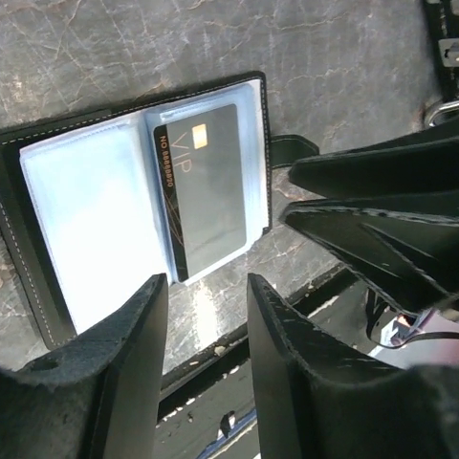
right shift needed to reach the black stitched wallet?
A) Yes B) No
B)
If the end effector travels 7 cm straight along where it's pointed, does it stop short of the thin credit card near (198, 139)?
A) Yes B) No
A)
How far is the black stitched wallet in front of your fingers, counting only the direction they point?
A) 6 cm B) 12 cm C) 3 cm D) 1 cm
A)
